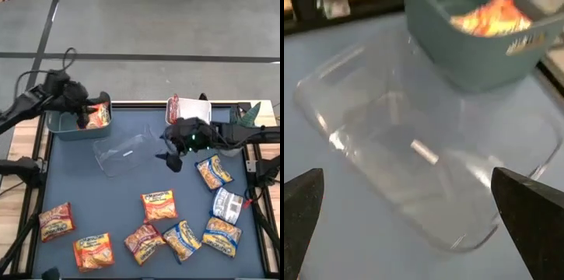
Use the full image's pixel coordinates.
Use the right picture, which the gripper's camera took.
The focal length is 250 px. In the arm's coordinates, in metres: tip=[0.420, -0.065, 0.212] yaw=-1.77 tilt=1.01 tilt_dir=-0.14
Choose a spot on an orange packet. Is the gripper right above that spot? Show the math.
Orange packet: pixel (496, 18)
Spot straight below the gripper: (416, 271)
Offset right in the picture: about 0.138 m
Offset up in the picture: about 0.319 m
Picture right, in the arm's axes = (cos(yaw), sin(yaw)) = (cos(-1.77), sin(-1.77)) = (-0.198, -0.980)
Picture up, in the arm's axes = (-sin(yaw), cos(yaw)) = (0.980, -0.198)
Move = offset right * picture right + offset up * picture up = 0.138 * (-0.198, -0.980) + 0.319 * (0.980, -0.198) = (0.285, -0.198) m
Target = tip + move = (0.420, -0.065) + (0.285, -0.198) = (0.705, -0.263) m
Length of the move = sqrt(0.285^2 + (-0.198)^2) = 0.347 m
Lined up (within 0.02 m)? 0.347 >= 0.02, so no
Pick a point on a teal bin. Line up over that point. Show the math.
Teal bin: pixel (493, 43)
Spot straight below the gripper: (416, 271)
Offset right in the picture: about 0.109 m
Offset up in the picture: about 0.230 m
Picture right, in the arm's axes = (cos(yaw), sin(yaw)) = (cos(-1.77), sin(-1.77)) = (-0.198, -0.980)
Picture up, in the arm's axes = (-sin(yaw), cos(yaw)) = (0.980, -0.198)
Move = offset right * picture right + offset up * picture up = 0.109 * (-0.198, -0.980) + 0.230 * (0.980, -0.198) = (0.204, -0.152) m
Target = tip + move = (0.420, -0.065) + (0.204, -0.152) = (0.624, -0.217) m
Length of the move = sqrt(0.204^2 + (-0.152)^2) = 0.254 m
Lined up before the move (within 0.02 m)? 0.254 >= 0.02, so no
